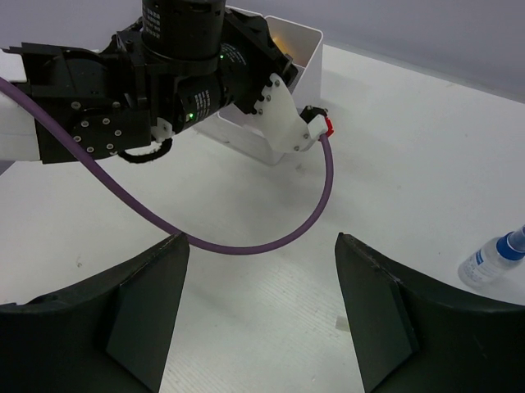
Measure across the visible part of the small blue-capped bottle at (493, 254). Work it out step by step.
Real size ≈ 3.4 cm
Edges: (485, 242), (506, 273)
Size in the image = √((506 − 485)² + (273 − 242)²) = 37 px
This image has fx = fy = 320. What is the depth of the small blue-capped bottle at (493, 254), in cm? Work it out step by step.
Distance from the camera = focal length × real size / size in the image = 320 × 3.4 / 37 = 29.4 cm
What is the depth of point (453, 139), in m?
0.461
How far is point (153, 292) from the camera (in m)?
0.106
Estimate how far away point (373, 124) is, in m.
0.500
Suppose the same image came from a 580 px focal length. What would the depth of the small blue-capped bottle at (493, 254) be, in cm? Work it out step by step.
Distance from the camera = focal length × real size / size in the image = 580 × 3.4 / 37 = 53.3 cm
